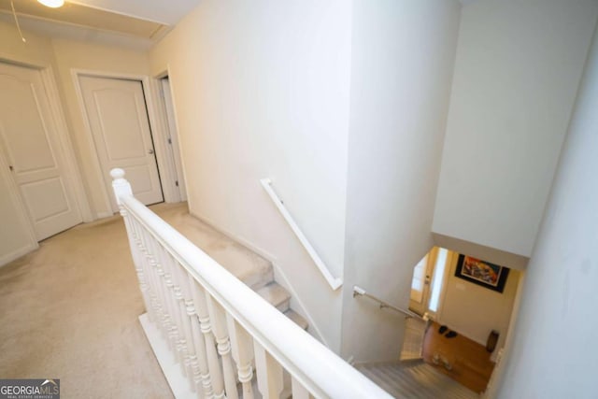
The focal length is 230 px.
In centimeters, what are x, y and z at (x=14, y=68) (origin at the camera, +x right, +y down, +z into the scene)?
(-318, -146, 256)

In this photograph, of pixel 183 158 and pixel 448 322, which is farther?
pixel 448 322

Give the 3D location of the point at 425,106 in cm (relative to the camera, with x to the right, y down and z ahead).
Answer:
(116, -85, 210)

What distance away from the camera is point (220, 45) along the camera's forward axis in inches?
82.5

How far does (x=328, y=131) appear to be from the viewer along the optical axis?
58.2 inches

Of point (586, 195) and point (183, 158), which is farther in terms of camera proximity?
point (183, 158)

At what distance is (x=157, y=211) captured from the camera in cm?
362

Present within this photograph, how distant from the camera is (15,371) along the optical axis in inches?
53.1

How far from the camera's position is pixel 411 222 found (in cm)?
249

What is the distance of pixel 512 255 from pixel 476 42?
2.26m

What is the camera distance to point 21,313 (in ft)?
5.83

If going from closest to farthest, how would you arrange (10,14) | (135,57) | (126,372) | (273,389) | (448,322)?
1. (273,389)
2. (126,372)
3. (10,14)
4. (135,57)
5. (448,322)

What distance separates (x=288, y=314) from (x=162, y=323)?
1.09m

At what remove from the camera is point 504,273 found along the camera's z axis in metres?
4.36

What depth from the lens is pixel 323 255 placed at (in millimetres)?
1751

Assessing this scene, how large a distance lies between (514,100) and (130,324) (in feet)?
12.5

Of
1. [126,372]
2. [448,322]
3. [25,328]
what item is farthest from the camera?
[448,322]

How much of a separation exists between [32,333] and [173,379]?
1243mm

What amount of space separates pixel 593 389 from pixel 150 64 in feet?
16.0

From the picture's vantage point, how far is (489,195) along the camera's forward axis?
97.6 inches

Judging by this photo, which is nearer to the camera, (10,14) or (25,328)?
(25,328)

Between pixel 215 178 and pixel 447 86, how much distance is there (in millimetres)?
2710

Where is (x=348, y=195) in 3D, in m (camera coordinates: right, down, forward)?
(0.33, -0.02, 1.51)
